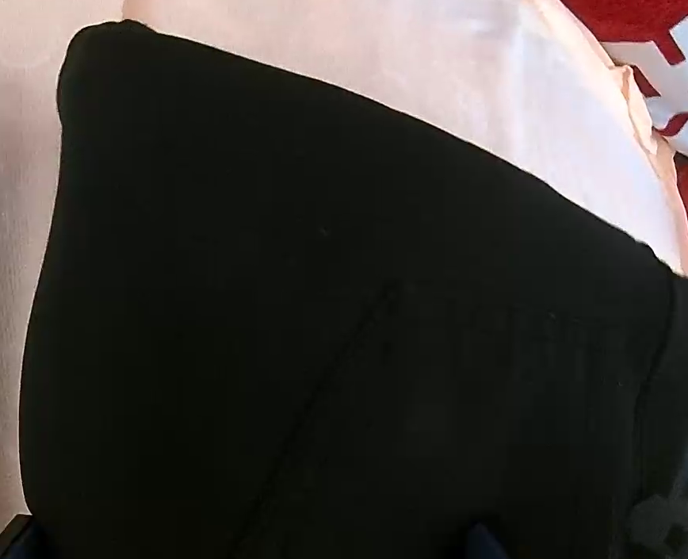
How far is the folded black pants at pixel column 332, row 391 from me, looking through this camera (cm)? 10.2
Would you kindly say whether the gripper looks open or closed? The gripper looks open, as the dark tips at the bottom edge are well apart.
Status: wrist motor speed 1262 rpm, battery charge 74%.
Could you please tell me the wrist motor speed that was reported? The reported wrist motor speed is 1262 rpm.
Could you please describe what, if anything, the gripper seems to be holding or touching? The dark tips at the bottom edge seem to be at or against the black fabric, but I can't tell whether they are gripping it.
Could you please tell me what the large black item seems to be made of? Soft fabric
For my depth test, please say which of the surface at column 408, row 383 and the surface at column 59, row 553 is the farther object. surface at column 408, row 383
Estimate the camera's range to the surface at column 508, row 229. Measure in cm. 13.6
